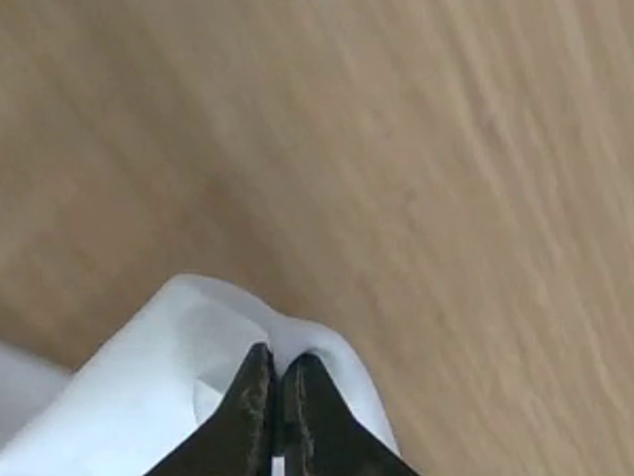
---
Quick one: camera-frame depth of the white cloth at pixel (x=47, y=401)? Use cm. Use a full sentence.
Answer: The white cloth at pixel (x=47, y=401) appears at a camera distance of 22.2 cm.
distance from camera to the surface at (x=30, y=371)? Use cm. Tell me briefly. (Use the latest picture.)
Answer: The surface at (x=30, y=371) sits 21.5 cm from the camera.
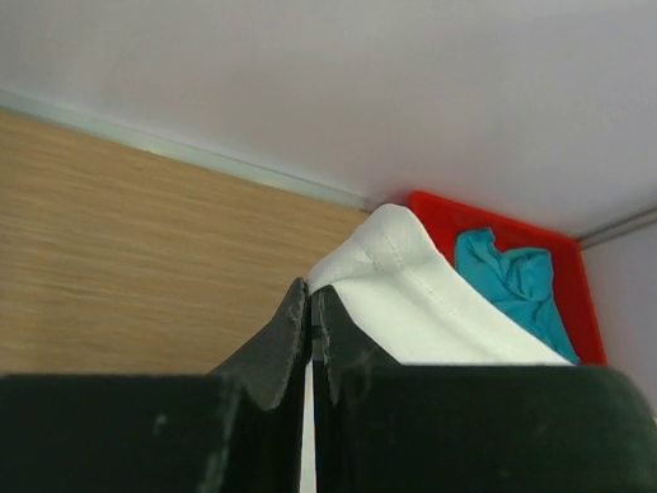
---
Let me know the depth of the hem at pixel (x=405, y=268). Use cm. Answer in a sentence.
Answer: The distance from the camera to the hem at pixel (x=405, y=268) comes out to 17.0 cm.
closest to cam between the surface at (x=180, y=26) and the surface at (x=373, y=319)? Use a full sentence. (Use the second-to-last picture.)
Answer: The surface at (x=180, y=26) and the surface at (x=373, y=319) differ in depth, and the closer of them is the surface at (x=180, y=26).
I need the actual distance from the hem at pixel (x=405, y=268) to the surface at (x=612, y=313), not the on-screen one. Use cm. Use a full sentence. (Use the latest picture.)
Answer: Going straight from the hem at pixel (x=405, y=268) to the surface at (x=612, y=313) covers 94.5 cm.
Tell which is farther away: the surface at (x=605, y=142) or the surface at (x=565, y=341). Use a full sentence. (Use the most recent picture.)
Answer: Of the surface at (x=605, y=142) and the surface at (x=565, y=341), the camera is farther from the surface at (x=565, y=341).
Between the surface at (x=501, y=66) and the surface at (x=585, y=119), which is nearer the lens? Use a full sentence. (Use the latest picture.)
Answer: In the comparison between the surface at (x=585, y=119) and the surface at (x=501, y=66), the closer to the camera is the surface at (x=501, y=66).
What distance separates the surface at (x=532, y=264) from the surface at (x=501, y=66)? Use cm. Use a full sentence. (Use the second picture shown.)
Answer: In the real scene, the surface at (x=532, y=264) and the surface at (x=501, y=66) are separated by 49.3 cm, point to point.
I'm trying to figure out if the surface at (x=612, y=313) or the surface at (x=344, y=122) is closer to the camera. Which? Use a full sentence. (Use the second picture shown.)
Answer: Looking at the surface at (x=612, y=313) and the surface at (x=344, y=122), the camera sits closer to the surface at (x=344, y=122).
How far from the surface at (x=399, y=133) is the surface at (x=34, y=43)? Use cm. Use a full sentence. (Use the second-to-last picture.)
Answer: The straight-line distance between the surface at (x=34, y=43) and the surface at (x=399, y=133) is 10.5 cm.
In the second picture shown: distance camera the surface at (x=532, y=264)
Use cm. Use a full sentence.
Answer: Measured from the camera, the surface at (x=532, y=264) is 97.4 cm away.
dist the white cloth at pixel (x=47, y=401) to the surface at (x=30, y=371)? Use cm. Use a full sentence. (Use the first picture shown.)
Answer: The actual distance between the white cloth at pixel (x=47, y=401) and the surface at (x=30, y=371) is close to 1.2 cm.
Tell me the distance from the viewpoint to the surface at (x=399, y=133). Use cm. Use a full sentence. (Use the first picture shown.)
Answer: The z-distance from the camera to the surface at (x=399, y=133) is 24.3 cm.
